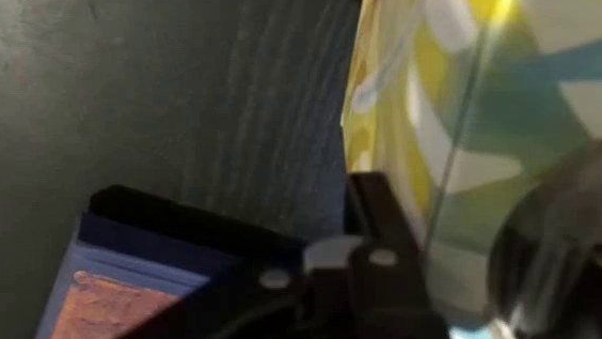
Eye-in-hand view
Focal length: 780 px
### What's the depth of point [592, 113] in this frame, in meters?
The depth is 0.121 meters.

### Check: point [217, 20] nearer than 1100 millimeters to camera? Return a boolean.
true

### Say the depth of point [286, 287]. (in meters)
It's about 0.118 meters away.

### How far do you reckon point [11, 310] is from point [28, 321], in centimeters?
About 1.5 centimeters, straight-line.

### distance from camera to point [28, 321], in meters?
Close to 0.568 meters.

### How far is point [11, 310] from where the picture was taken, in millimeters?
About 562 millimeters from the camera.

